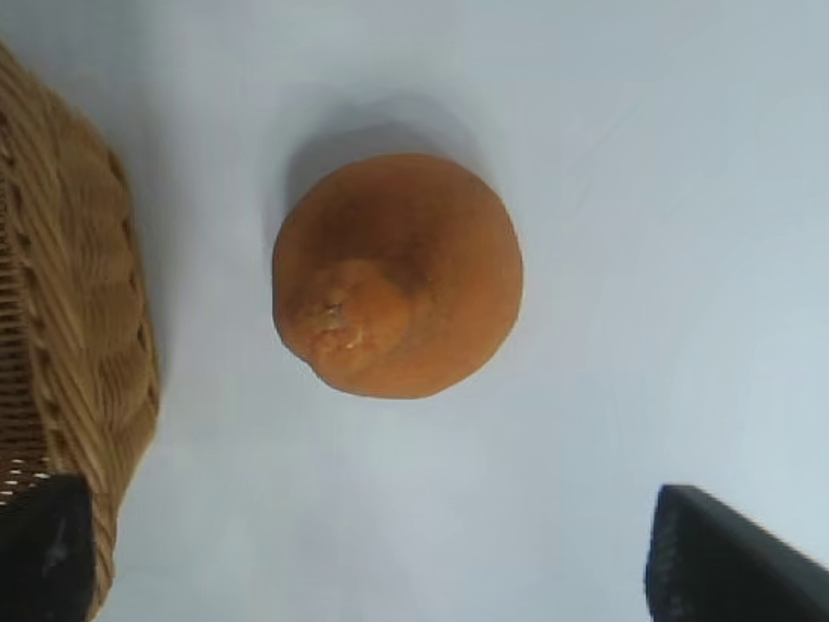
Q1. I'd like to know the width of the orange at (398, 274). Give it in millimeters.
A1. 84 millimeters

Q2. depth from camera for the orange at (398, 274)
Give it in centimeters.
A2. 22.2 centimeters

